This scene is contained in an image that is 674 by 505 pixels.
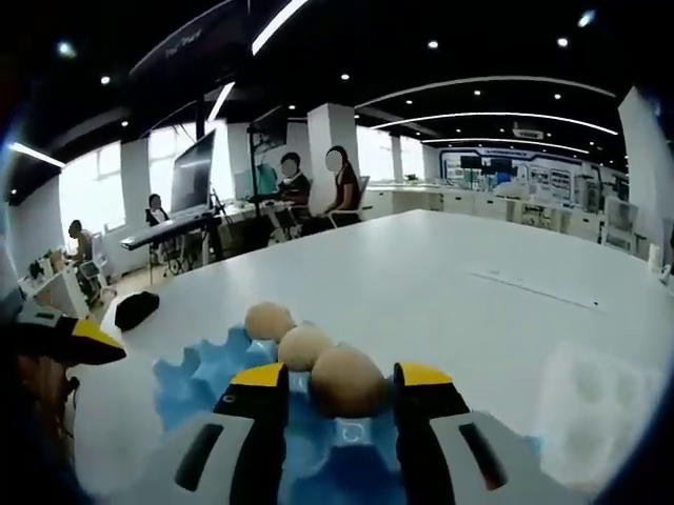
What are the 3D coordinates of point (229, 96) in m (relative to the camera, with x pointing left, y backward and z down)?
(2.000, -2.789, -2.960)

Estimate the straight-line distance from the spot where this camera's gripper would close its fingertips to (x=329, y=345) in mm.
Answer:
19

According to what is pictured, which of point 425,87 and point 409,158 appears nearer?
point 425,87

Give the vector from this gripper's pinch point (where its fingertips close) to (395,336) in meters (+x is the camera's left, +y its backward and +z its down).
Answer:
(-0.045, -0.087, 0.022)

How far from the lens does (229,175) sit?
4.012 meters

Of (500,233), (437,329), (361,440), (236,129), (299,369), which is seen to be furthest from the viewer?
(236,129)

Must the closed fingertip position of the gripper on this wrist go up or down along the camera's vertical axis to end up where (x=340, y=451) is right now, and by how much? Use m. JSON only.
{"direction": "down", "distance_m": 0.034}

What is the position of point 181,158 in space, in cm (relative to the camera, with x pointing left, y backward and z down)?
(59.5, -60.9, -38.5)

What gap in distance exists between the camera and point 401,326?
22.8 centimetres

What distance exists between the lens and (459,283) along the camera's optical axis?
0.989ft

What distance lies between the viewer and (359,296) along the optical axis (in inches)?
11.85

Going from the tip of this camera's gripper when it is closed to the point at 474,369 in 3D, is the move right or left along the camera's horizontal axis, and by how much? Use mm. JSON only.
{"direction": "right", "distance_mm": 105}

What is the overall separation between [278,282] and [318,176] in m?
4.623

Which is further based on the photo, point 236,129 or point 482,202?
point 236,129

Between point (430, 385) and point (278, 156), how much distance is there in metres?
5.512

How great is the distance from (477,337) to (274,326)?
0.653ft

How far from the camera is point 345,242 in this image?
557 mm

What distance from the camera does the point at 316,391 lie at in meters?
0.108

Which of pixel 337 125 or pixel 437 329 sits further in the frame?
pixel 337 125

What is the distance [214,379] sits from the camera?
118mm

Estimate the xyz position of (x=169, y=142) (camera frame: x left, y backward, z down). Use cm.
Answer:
(351.2, -303.7, -243.1)

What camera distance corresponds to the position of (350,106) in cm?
407.8

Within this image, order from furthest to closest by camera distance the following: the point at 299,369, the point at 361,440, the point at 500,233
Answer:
the point at 500,233 → the point at 299,369 → the point at 361,440

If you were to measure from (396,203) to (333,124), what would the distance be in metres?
2.286

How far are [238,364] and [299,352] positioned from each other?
0.056 meters

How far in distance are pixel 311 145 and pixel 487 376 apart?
16.649 ft

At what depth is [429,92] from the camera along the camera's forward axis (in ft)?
11.138
